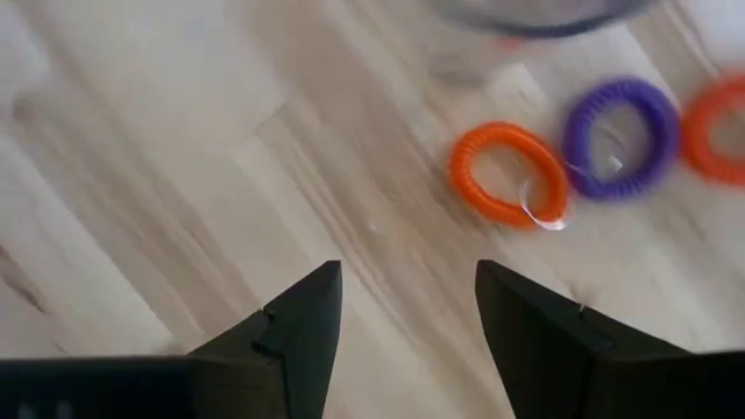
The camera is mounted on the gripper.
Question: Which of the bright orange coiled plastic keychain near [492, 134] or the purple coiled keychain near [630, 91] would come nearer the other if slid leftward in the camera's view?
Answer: the purple coiled keychain

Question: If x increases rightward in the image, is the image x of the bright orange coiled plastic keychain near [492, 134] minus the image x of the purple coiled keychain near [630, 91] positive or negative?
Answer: negative

